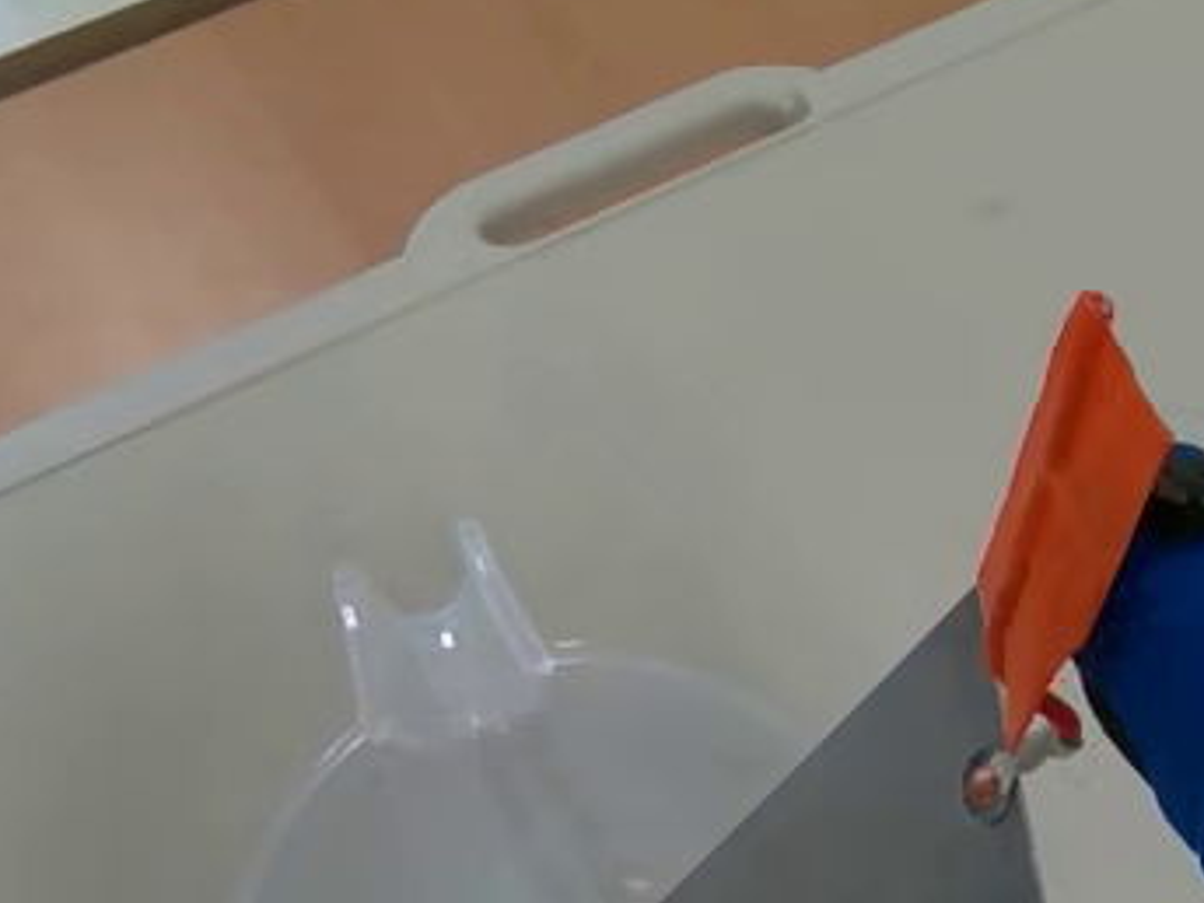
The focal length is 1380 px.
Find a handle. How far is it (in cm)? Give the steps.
Position in the image: (733, 110)
Opposite edges: (407, 253), (813, 80)
Apparent span = sqrt((813 - 407)^2 + (253 - 80)^2) = 441 px
Real span ≈ 13.2 cm
Depth = focal length * real span / apparent span = 1380 * 13.2 / 441 = 41.3 cm
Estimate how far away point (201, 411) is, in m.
0.349
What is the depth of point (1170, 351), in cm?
34.0
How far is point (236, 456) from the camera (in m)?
0.341
